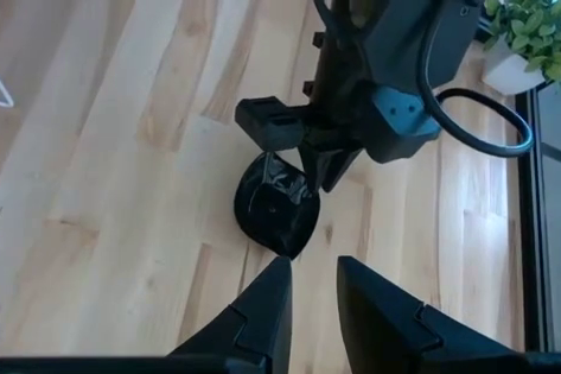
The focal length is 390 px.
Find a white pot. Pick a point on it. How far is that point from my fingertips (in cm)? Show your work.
Where the fingertips would meet: at (323, 276), depth ~ 10.9 cm
White pot: at (505, 76), depth ~ 53.8 cm
Forward = object depth - fingertip depth = 53.8 - 10.9 = 42.9 cm
Right of the fingertips ~ 29.8 cm
Down from the fingertips ~ -20.7 cm
Total distance = sqrt(forward**2 + right**2 + down**2) = sqrt(42.9**2 + 29.8**2 + (-20.7)**2) = 56.2 cm
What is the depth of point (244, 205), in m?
0.370
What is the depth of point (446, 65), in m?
0.220
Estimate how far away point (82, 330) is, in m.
0.311
